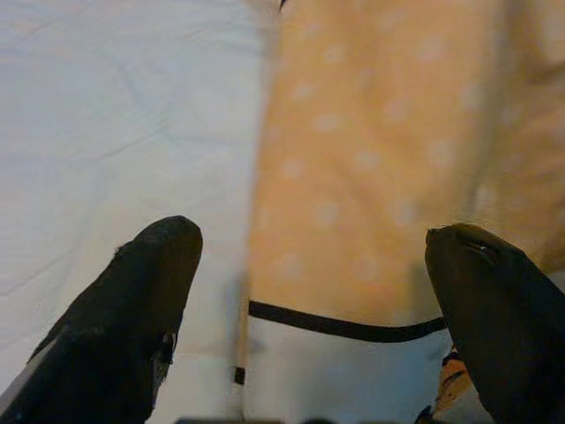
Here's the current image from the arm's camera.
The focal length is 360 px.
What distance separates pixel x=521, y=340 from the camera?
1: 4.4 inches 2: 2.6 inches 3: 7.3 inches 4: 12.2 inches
2
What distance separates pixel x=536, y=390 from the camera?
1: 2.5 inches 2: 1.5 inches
1
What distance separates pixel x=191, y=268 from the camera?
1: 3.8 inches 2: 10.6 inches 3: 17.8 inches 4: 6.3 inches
1
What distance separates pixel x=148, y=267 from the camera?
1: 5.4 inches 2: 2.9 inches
2
